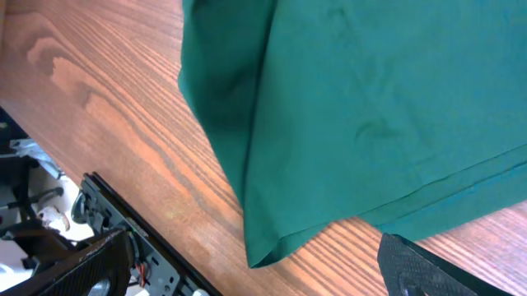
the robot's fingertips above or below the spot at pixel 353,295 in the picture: above
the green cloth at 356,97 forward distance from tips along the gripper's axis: 16.2 cm
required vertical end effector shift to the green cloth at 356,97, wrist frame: 1.3 cm up
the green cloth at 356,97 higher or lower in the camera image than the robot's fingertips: higher
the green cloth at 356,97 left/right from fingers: 8.4 cm right
